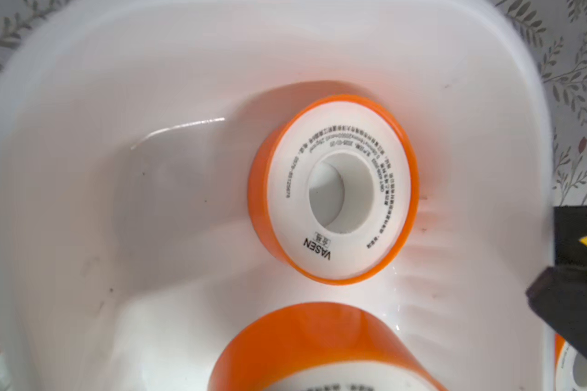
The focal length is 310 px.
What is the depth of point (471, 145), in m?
0.113
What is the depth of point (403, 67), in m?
0.108
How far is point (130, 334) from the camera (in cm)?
12.6
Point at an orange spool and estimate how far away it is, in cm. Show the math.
Pixel: (290, 231)
Opposite edges: (287, 123), (388, 263)
Size in pixels = sqrt((388 - 287)^2 + (263 - 123)^2) = 173 px
Real size ≈ 7.0 cm
Depth = focal length * real size / size in pixels = 310 * 7.0 / 173 = 12.5 cm
